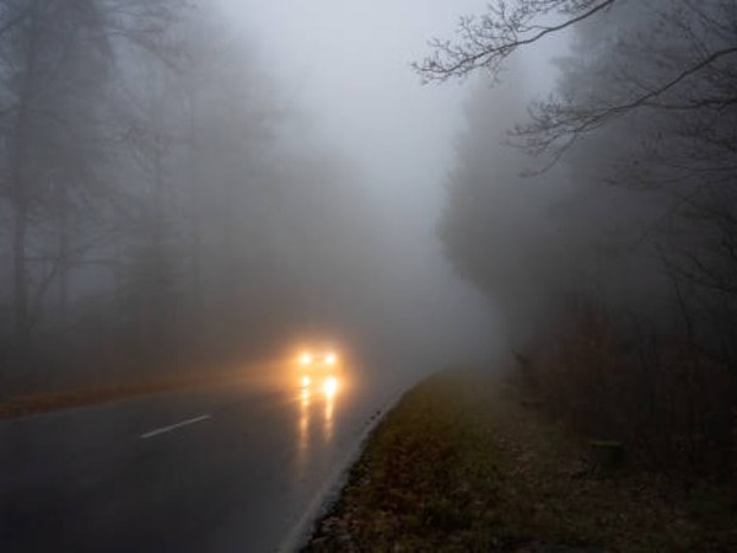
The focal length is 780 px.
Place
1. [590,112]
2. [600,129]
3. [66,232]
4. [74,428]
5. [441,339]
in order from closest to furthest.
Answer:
[590,112], [74,428], [600,129], [66,232], [441,339]

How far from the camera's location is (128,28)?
2407cm

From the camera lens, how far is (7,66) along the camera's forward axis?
26850 millimetres

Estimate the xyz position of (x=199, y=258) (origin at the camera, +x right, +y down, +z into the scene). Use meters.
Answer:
(-8.19, -0.86, 37.49)

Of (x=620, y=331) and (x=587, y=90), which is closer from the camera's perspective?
(x=620, y=331)

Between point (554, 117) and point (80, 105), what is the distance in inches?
832

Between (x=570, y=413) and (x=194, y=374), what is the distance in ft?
57.5

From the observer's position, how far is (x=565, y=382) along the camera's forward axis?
16494mm

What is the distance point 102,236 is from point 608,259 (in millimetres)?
18350

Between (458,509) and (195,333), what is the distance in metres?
25.8

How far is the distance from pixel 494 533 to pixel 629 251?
14.4 meters

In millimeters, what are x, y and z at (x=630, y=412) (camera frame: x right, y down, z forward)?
(4612, 2388, 13685)

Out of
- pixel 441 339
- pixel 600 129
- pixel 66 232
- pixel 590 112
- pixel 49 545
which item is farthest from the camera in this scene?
pixel 441 339

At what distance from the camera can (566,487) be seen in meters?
9.44

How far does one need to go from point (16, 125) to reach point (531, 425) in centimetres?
1906

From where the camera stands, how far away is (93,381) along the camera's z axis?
76.4 ft

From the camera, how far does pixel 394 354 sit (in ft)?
160

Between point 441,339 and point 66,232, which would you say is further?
point 441,339

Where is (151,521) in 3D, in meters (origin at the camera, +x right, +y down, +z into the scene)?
(-2.17, 2.45, 7.75)

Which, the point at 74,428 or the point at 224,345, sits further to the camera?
the point at 224,345

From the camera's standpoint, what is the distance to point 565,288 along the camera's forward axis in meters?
27.3

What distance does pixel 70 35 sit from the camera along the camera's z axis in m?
24.6

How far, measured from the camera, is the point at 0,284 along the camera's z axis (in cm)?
3942
